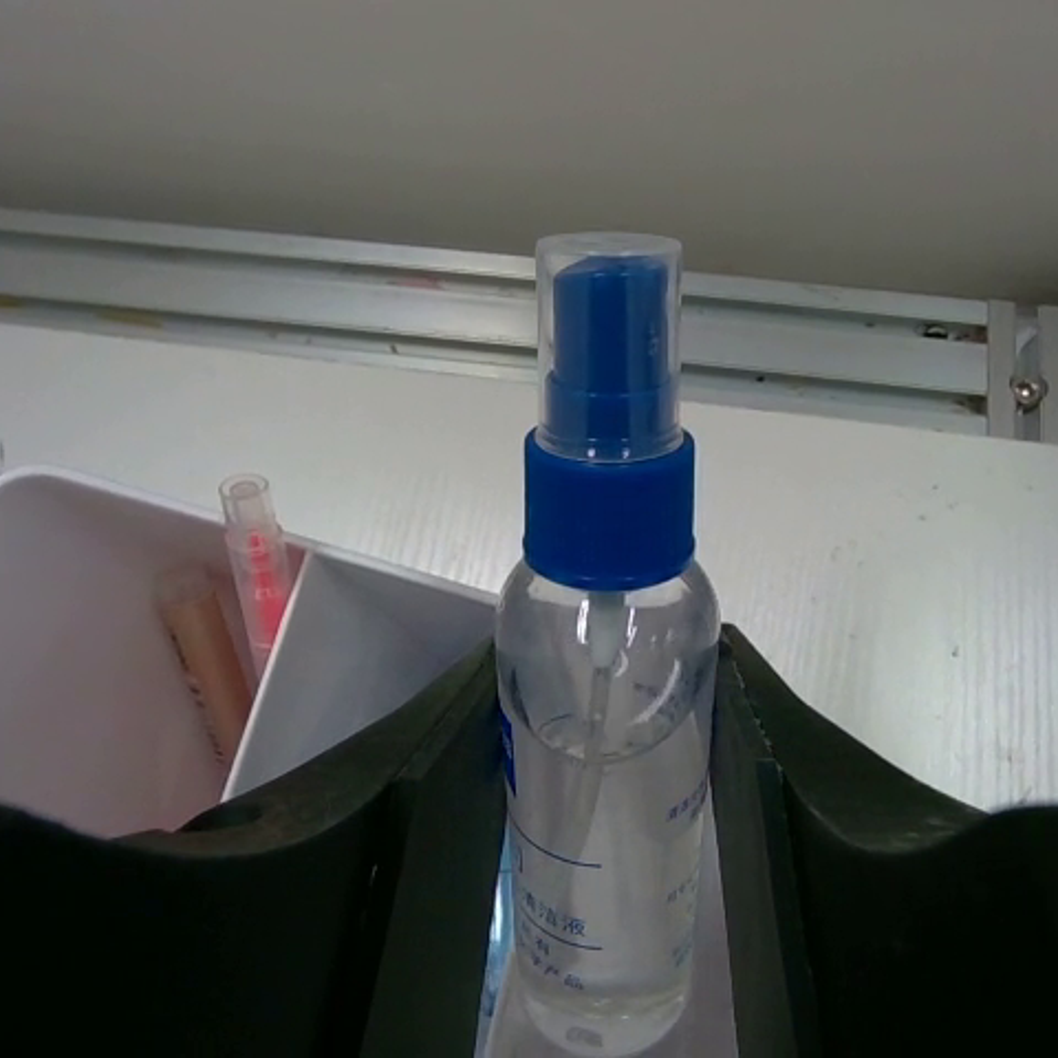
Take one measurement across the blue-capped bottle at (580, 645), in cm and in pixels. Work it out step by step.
Actual size ≈ 3.1 cm
Endpoints: (497, 645), (715, 645)
Apparent size = 715 - 497 = 218 px
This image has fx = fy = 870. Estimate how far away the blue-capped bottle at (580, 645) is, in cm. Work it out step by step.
Distance = focal length · actual size / apparent size = 870 · 3.1 / 218 = 12.4 cm
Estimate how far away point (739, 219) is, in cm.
31.9
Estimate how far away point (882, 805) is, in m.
0.075
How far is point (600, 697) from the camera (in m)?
0.118
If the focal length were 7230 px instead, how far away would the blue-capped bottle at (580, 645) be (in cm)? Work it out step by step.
Distance = focal length · actual size / apparent size = 7230 · 3.1 / 218 = 102.8 cm
